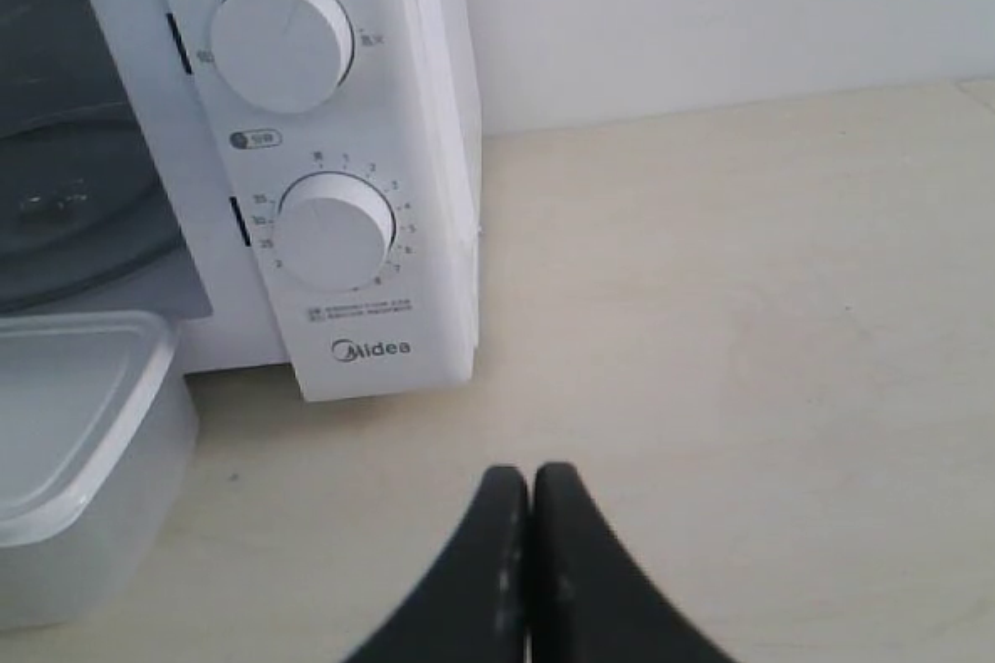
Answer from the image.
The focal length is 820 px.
Q: Is the white plastic container seen at (98, 422) less than 41 cm away from the gripper tips or not?
[a] Yes [b] No
A: a
Q: What is the depth gap between the gripper fingertips and the lid seen at (79, 375), along the approach direction only?
[a] 46 cm [b] 23 cm [c] 91 cm
A: b
Q: left or right of the gripper, the lid seen at (79, 375)?
[a] left [b] right
A: a
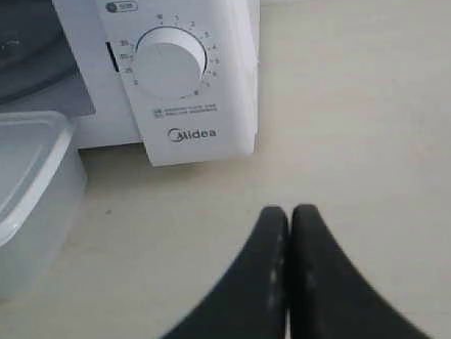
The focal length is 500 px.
Q: Is the white plastic container seen at (26, 179) less than 40 cm away from the gripper tips or not?
[a] Yes [b] No
A: a
Q: What is the depth gap between the gripper fingertips and the lid seen at (14, 151), along the approach direction only?
[a] 11 cm [b] 23 cm
A: b
Q: left or right of the gripper, the lid seen at (14, 151)?
[a] right [b] left
A: b
